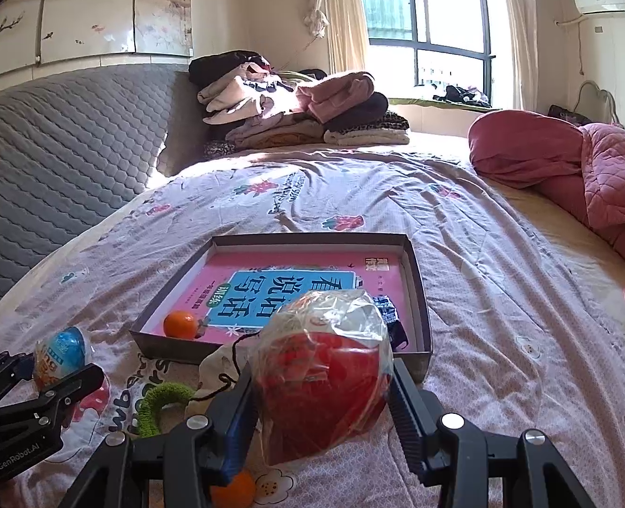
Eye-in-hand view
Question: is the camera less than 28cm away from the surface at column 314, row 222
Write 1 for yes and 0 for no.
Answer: 0

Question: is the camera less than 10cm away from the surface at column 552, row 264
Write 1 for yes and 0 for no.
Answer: 0

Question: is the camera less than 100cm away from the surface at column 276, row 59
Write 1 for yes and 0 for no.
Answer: 0

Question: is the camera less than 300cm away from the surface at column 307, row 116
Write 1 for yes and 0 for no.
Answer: 1

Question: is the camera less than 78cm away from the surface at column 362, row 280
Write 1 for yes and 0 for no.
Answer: 1

